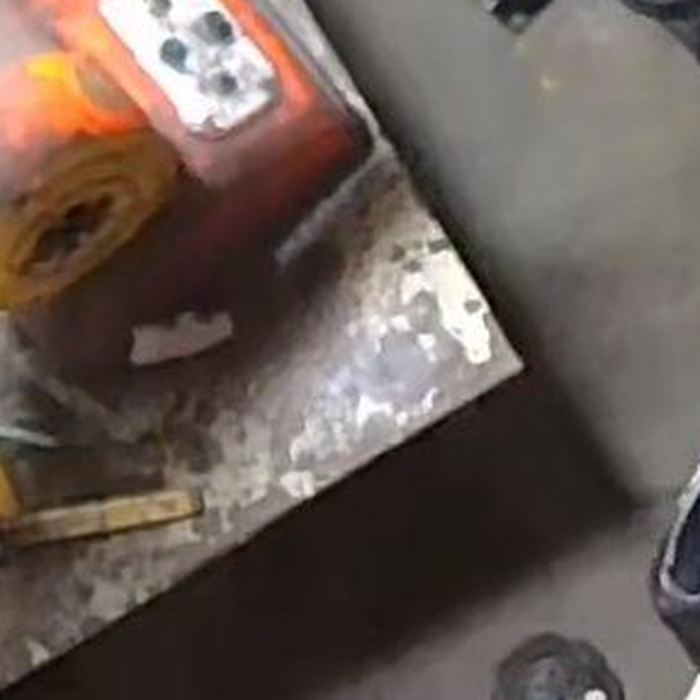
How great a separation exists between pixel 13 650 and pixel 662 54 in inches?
30.02

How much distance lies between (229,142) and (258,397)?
162 millimetres

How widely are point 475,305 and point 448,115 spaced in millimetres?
466

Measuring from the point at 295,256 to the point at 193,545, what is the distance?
19.1 cm

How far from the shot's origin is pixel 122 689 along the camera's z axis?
123.9cm

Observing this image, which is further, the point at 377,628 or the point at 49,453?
the point at 377,628

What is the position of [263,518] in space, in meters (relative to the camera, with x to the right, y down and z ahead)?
(-0.054, 0.106, 0.905)

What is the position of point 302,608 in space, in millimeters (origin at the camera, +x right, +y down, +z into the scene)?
(-42, 227, 1263)

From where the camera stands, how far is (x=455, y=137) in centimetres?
132.2

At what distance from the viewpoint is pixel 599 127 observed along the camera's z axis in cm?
130.2

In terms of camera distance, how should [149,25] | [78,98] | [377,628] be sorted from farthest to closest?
[377,628]
[149,25]
[78,98]

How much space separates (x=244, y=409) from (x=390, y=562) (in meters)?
0.414

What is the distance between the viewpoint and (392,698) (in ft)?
4.186

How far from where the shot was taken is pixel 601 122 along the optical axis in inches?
51.22

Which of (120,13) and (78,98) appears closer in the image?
(78,98)

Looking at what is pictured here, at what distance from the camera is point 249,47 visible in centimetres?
86.7

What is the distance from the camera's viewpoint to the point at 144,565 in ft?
2.978

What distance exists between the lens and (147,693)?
124.3cm

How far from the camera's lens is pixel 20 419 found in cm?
93.2

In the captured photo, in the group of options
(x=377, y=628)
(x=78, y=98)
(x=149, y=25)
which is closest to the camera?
(x=78, y=98)

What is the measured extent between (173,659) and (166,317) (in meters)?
0.445

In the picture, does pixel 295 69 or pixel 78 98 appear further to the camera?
pixel 295 69

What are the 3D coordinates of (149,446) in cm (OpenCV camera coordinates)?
(-12.6, 6.1, 91.2)
